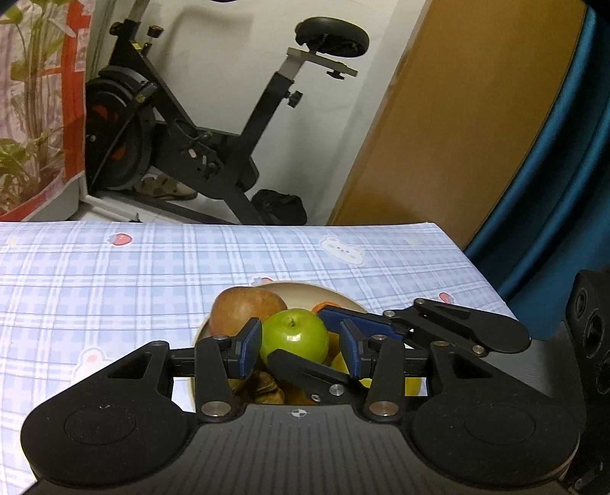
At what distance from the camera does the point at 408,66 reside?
14.33 inches

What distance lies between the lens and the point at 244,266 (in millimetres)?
299

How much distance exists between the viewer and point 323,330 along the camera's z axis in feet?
0.519

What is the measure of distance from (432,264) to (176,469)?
0.445 metres

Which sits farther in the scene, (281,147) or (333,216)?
(281,147)

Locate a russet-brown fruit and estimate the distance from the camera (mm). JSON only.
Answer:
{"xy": [244, 308], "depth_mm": 184}

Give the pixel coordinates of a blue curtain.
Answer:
(553, 190)

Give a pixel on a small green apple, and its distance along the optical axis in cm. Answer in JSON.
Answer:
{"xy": [294, 339], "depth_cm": 15.0}

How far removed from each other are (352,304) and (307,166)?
93.9 cm

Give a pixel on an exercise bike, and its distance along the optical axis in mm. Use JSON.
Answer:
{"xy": [191, 145], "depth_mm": 626}

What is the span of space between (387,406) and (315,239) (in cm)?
32.0

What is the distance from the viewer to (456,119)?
400 millimetres

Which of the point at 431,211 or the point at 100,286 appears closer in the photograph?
the point at 100,286

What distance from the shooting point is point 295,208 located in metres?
1.126

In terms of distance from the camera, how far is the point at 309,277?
0.316 metres

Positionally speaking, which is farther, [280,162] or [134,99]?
[280,162]

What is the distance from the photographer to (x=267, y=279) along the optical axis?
29.5 cm

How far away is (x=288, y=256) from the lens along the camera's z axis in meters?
0.332

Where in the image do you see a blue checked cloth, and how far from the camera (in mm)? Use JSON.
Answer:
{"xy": [114, 286], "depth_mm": 226}

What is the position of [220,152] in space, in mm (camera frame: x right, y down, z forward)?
(-255, -338, 843)

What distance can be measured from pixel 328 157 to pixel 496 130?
2.464ft

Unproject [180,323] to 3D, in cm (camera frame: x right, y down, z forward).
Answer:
(-10.2, 5.7, 22.6)
